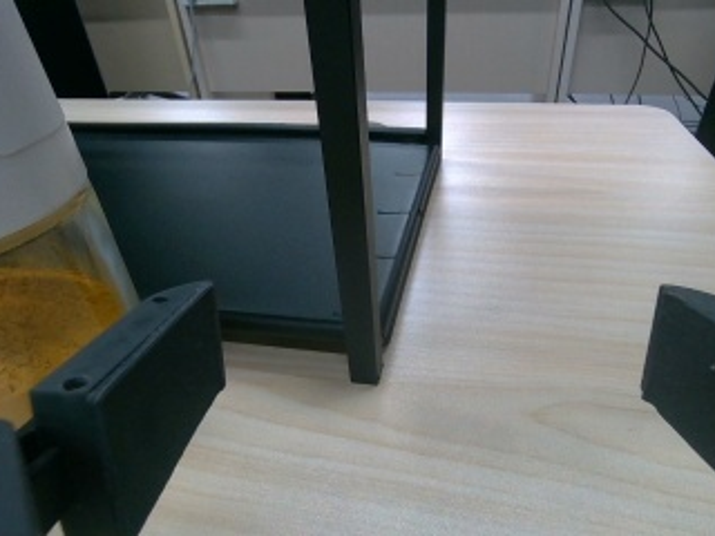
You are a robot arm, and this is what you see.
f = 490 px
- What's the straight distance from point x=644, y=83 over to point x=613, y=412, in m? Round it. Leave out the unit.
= 1.47
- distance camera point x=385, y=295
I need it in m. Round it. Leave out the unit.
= 0.20
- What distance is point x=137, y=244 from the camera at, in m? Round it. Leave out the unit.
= 0.26
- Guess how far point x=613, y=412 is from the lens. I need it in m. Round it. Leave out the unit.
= 0.16
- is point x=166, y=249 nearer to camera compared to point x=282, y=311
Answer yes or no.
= no
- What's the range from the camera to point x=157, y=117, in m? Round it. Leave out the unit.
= 0.45
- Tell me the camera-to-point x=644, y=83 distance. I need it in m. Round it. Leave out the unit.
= 1.31
